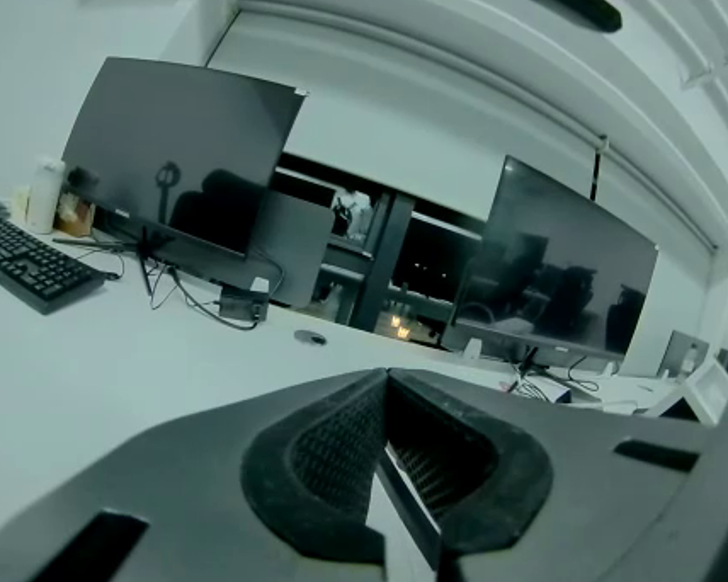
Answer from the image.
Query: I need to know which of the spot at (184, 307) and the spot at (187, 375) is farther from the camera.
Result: the spot at (184, 307)
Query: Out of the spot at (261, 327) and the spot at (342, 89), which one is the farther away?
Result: the spot at (342, 89)
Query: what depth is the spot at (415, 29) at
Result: about 24.3in
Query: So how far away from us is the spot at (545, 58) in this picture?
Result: about 21.0in
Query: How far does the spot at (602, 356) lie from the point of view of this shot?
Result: about 21.3in
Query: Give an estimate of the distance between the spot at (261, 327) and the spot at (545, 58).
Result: about 46.5in
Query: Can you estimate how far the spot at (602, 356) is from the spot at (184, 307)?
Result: about 38.8in
